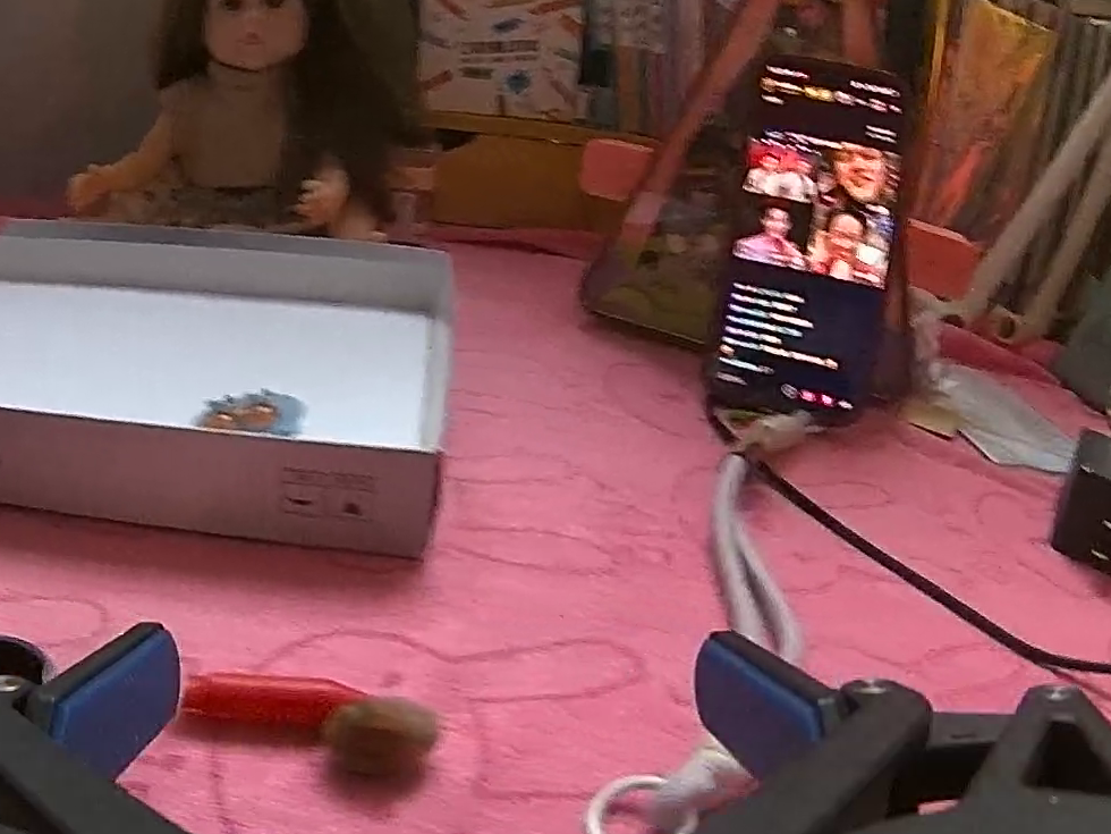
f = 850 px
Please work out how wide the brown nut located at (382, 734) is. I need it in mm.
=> Close to 24 millimeters.
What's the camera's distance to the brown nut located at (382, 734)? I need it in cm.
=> About 16.5 centimeters from the camera.
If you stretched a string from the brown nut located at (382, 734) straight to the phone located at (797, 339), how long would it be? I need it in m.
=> Just about 0.278 meters.
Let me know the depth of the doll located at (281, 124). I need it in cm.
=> Approximately 51.0 centimeters.
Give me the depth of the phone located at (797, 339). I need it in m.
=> Around 0.358 meters.
